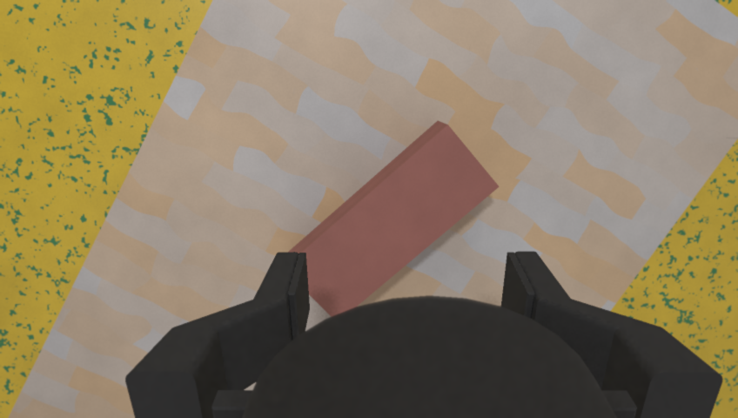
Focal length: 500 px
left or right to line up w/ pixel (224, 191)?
left
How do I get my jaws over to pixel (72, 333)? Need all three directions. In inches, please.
That's 7.1 inches to the left, 3.4 inches down and 3.1 inches forward.
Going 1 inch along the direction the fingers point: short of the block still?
yes
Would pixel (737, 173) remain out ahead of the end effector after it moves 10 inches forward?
no
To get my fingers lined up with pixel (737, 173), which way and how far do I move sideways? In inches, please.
Roughly 7.6 inches to the right.
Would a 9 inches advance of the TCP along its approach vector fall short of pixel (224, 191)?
no
